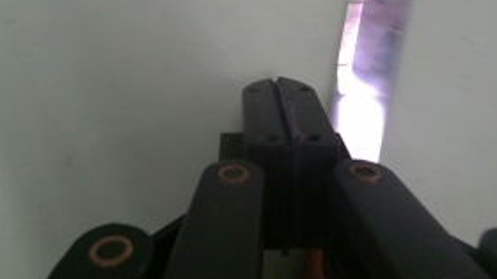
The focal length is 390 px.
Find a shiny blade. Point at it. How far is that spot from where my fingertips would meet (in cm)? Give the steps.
Where the fingertips would meet: at (269, 111), depth ≈ 11.2 cm
Shiny blade: at (373, 43), depth ≈ 11.4 cm
Ahead = object depth − fingertip depth = 11.4 − 11.2 = 0.2 cm
Right of the fingertips ≈ 3.1 cm
Down from the fingertips ≈ -2.0 cm
Distance = √(ahead² + right² + down²) = √(0.2² + 3.1² + (-2.0)²) = 3.7 cm
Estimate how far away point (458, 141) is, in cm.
11.0
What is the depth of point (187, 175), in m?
0.113
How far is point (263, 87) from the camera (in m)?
0.111
